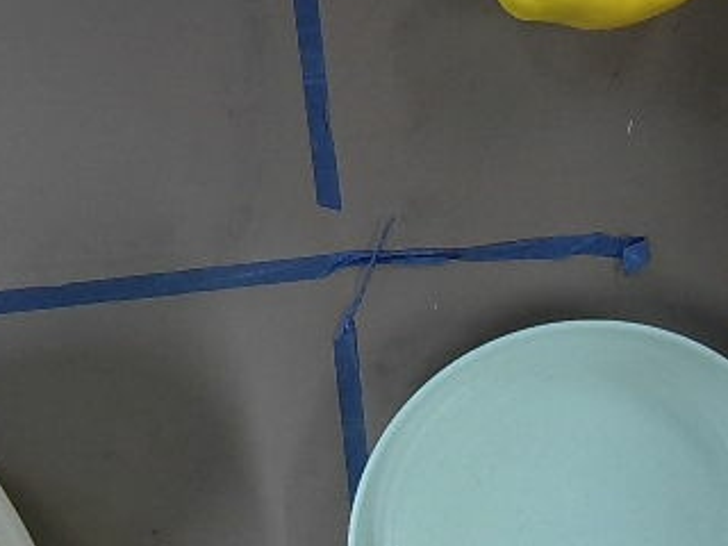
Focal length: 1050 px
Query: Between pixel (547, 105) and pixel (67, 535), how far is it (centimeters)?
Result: ~28.0 centimeters.
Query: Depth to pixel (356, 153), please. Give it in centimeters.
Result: ~44.3 centimeters.
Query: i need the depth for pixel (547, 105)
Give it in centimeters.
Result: ~44.3 centimeters.
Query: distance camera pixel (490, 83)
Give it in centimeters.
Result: ~44.1 centimeters.
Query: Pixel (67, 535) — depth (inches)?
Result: ~18.2 inches.
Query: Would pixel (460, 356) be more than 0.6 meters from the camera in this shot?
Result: No.
